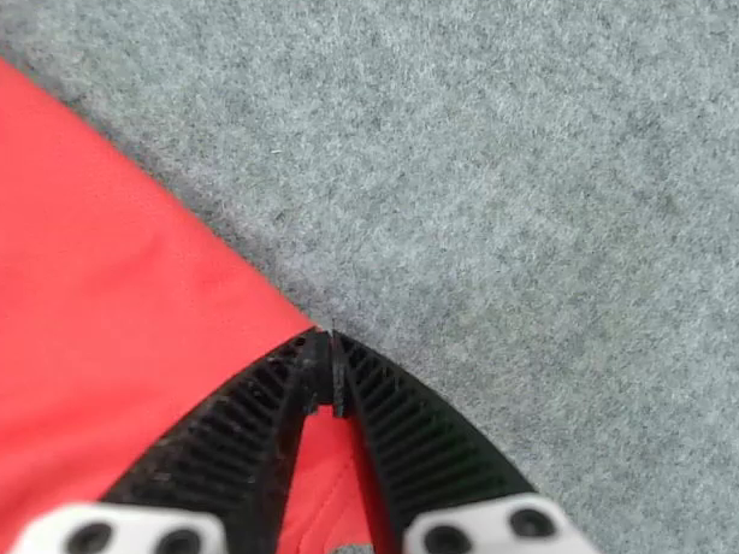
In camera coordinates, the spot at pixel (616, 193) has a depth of 0.206 m.
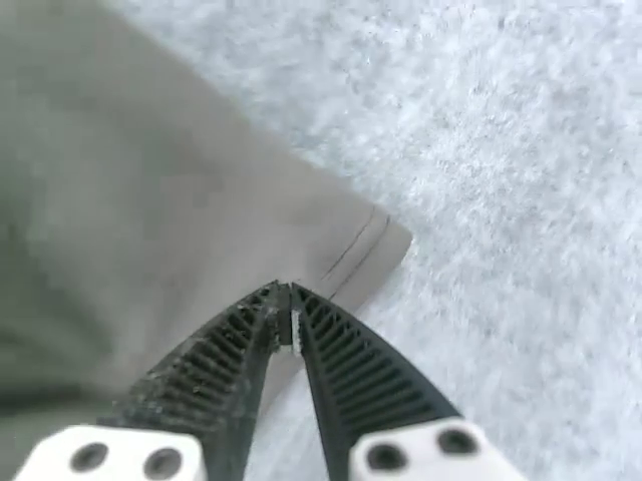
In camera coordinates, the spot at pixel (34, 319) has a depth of 0.163 m.
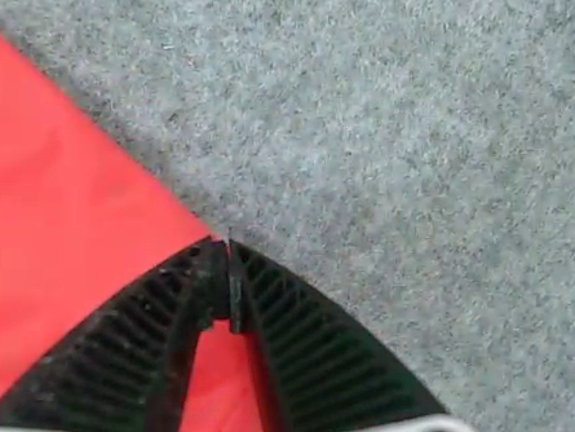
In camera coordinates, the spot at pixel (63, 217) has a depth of 0.156 m.
